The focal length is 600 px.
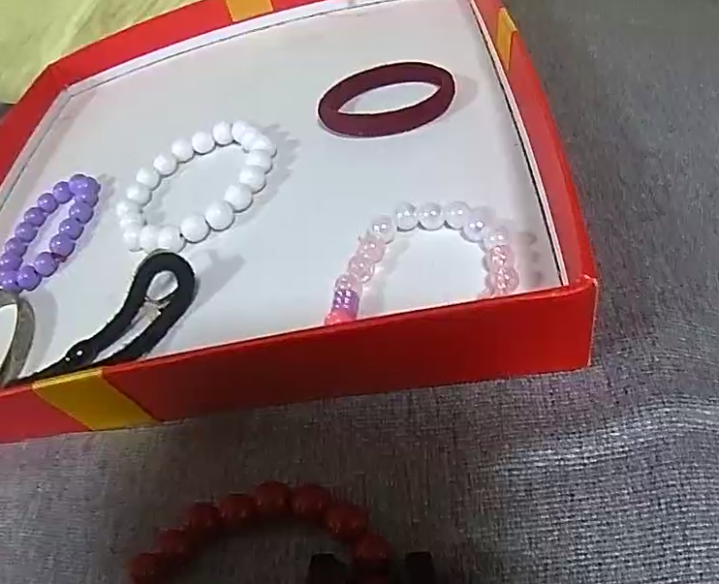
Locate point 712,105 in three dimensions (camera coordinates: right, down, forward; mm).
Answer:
(141, -84, 205)

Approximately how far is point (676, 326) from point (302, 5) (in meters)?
0.275

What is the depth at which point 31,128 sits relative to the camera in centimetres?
31.5

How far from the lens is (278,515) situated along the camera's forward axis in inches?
5.12

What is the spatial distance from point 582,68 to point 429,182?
10.7 centimetres

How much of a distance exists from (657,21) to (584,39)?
0.171 feet

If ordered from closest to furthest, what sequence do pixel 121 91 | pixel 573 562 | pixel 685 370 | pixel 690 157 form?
1. pixel 573 562
2. pixel 685 370
3. pixel 690 157
4. pixel 121 91

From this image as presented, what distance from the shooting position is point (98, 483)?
0.150m

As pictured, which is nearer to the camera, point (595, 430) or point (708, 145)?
point (595, 430)

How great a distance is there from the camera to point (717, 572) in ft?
0.320

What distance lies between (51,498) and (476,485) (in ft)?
0.397

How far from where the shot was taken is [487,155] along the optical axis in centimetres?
19.3

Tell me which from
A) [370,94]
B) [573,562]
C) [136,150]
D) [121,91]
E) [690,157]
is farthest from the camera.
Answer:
[121,91]

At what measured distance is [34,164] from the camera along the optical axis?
30.1 cm

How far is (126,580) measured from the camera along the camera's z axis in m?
0.128

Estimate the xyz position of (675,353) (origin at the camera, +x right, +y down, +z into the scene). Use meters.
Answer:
(0.079, 0.012, 0.135)

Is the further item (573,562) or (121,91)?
(121,91)

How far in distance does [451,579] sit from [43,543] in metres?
0.114

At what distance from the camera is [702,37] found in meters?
0.246

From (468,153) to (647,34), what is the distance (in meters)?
0.145

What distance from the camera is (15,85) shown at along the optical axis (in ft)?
1.230

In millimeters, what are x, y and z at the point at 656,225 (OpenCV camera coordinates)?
(89, -24, 166)
